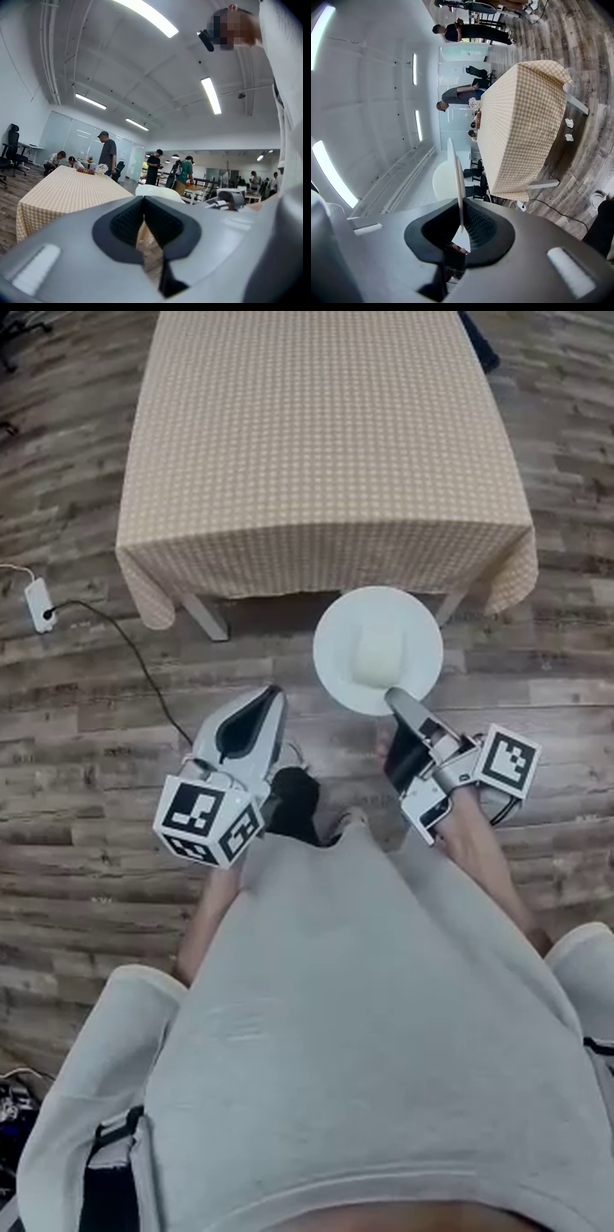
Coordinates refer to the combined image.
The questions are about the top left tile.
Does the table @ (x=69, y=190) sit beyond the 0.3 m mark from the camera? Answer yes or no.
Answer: yes
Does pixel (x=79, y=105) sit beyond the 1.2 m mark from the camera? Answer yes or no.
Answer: yes
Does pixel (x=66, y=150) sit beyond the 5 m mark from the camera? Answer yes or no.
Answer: no
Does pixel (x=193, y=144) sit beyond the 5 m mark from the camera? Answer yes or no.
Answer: no
